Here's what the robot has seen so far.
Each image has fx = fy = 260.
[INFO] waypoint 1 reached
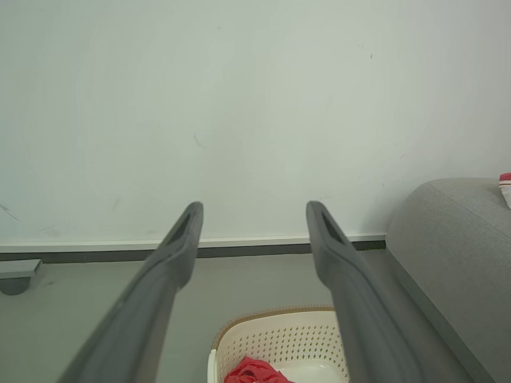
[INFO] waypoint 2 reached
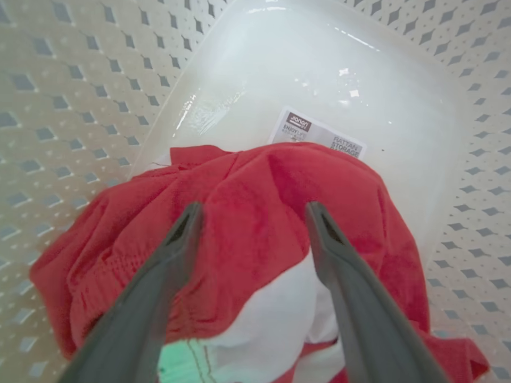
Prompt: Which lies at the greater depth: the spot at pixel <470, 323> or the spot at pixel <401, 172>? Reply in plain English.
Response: In terms of distance to the camera, between the spot at pixel <470, 323> and the spot at pixel <401, 172> the larger belongs to the spot at pixel <401, 172>.

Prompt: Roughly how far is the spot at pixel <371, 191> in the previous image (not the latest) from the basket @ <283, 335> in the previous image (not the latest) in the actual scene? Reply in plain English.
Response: Taking depth into account, the spot at pixel <371, 191> in the previous image (not the latest) and the basket @ <283, 335> in the previous image (not the latest) are 49.7 cm apart.

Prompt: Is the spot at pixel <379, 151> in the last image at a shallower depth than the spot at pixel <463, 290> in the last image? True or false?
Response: false

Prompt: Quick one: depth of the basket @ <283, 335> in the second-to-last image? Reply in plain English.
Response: The basket @ <283, 335> in the second-to-last image lies at roughly 49.4 cm from the camera.

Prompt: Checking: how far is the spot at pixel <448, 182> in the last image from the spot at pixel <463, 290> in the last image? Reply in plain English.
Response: The spot at pixel <448, 182> in the last image and the spot at pixel <463, 290> in the last image sit about 6.4 cm from each other.

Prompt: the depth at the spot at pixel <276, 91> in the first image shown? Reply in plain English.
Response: The estimated depth of the spot at pixel <276, 91> in the first image shown from the camera is 59.9 cm.

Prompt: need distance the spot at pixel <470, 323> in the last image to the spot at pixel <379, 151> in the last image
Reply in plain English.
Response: The direct distance between the spot at pixel <470, 323> in the last image and the spot at pixel <379, 151> in the last image works out to 10.3 cm.

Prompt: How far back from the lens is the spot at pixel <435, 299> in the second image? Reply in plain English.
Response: The scene depth at the spot at pixel <435, 299> in the second image is 14.3 cm.

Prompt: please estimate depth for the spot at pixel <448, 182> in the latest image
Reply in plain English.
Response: Relative to the camera, the spot at pixel <448, 182> in the latest image sits at a depth of 15.8 cm.

